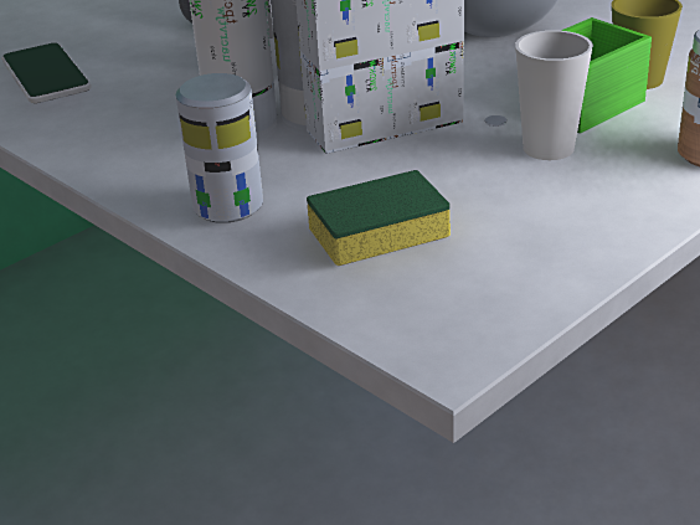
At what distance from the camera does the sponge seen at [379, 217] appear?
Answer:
38.2 inches
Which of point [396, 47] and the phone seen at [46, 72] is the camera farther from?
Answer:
the phone seen at [46, 72]
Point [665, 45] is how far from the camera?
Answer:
47.2 inches
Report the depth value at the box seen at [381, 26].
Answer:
43.1 inches
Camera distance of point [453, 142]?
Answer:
45.3 inches
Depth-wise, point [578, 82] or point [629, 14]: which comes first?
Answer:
point [578, 82]
